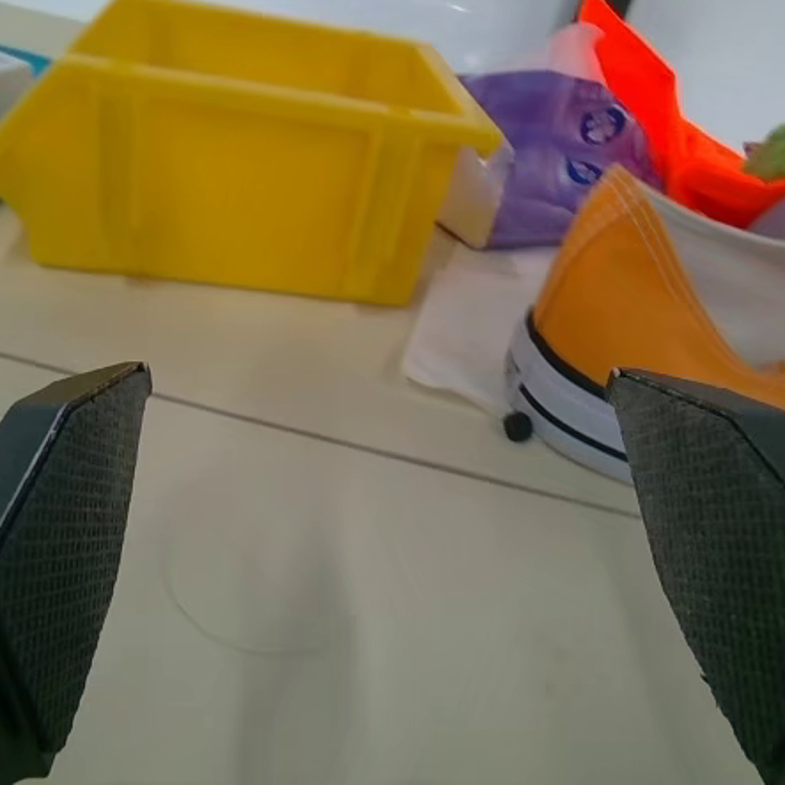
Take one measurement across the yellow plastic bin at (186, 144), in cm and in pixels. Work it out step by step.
Actual size ≈ 15.6 cm
Edge pixels: (10, 113), (446, 191)
Apparent size = √((446 − 10)² + (191 − 113)²) = 443 px
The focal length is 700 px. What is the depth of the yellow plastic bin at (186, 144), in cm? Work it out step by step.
Depth = focal length × actual size ÷ apparent size = 700 × 15.6 ÷ 443 = 24.7 cm
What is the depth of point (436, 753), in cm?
14.6
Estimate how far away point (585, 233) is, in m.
0.230
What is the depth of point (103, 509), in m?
0.082
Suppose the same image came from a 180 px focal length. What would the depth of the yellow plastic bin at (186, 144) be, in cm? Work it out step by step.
Depth = focal length × actual size ÷ apparent size = 180 × 15.6 ÷ 443 = 6.3 cm
